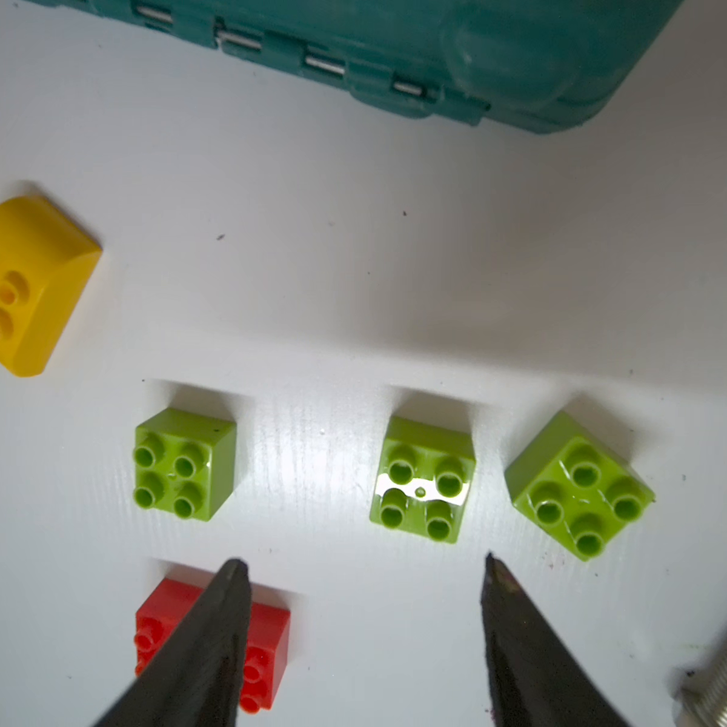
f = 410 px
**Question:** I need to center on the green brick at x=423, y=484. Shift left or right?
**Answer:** Right for the green brick at x=423, y=484.

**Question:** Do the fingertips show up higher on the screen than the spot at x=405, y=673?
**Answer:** Yes.

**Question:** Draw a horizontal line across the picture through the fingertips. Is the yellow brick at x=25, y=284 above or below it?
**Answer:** The yellow brick at x=25, y=284 appears above the fingertips in the picture.

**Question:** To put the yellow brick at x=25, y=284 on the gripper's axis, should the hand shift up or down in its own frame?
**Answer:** You'd move up.

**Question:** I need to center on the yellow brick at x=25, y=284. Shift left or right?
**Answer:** Left for the yellow brick at x=25, y=284.

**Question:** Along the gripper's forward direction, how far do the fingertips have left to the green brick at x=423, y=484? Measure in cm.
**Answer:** 4.4 cm more.

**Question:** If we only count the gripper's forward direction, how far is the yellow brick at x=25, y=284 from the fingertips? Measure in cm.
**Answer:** Looks like 7.7 cm.

